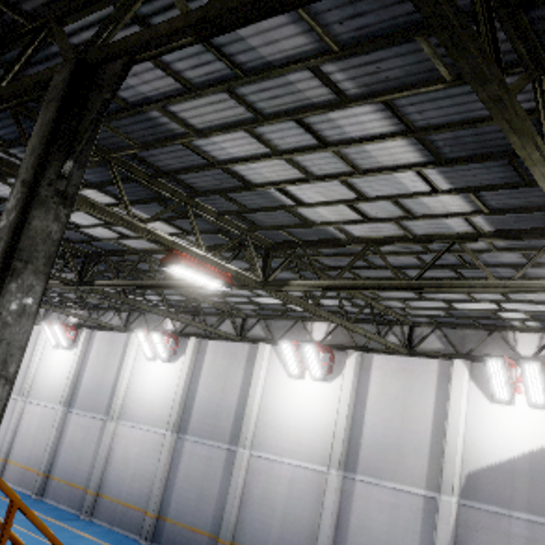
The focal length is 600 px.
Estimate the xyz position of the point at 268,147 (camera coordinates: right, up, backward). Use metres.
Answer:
(-0.04, 1.98, -9.21)

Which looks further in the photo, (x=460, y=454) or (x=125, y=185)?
(x=460, y=454)

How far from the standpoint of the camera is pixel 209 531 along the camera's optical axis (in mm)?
22527

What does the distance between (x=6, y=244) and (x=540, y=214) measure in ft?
26.7

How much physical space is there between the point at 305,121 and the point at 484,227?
4.42m

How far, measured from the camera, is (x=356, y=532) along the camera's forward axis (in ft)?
62.0

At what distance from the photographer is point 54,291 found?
28780mm

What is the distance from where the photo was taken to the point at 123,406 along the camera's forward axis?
27.7 m

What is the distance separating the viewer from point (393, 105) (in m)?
7.37

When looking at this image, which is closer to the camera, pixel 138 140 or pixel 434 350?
pixel 138 140

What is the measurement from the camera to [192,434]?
24526 millimetres

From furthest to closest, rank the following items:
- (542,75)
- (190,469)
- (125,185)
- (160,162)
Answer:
(190,469), (125,185), (160,162), (542,75)

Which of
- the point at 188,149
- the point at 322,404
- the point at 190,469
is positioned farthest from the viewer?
the point at 190,469

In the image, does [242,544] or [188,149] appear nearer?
[188,149]

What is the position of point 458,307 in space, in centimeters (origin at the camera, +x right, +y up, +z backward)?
(536, -96, -1686)

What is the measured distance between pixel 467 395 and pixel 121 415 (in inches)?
632

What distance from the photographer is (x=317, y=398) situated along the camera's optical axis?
838 inches

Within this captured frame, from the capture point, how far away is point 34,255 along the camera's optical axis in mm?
5353

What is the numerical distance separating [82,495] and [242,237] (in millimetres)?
19024

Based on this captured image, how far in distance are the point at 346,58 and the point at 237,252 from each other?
8694mm

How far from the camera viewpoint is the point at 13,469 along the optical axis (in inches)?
1238

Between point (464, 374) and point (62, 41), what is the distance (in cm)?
1504

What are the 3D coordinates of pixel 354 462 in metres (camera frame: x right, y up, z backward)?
(2.70, -6.04, -19.64)
